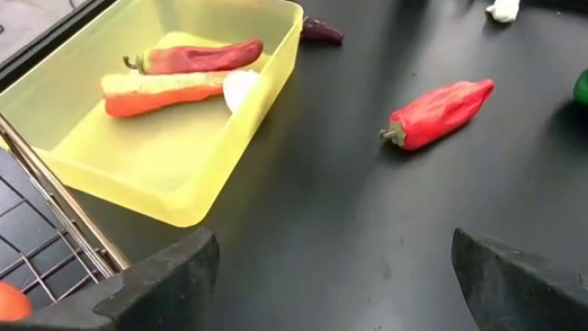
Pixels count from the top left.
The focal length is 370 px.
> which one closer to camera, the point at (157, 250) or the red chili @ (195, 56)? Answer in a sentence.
Comparing how far the point at (157, 250) and the red chili @ (195, 56) are from the camera, the nearer is the point at (157, 250).
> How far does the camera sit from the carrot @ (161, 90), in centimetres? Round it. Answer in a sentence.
As far as I can tell, the carrot @ (161, 90) is 36 cm from the camera.
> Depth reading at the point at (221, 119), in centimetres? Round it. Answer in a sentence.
The photo places the point at (221, 119) at a depth of 38 cm.
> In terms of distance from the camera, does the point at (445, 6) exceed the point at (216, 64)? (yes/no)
Yes.
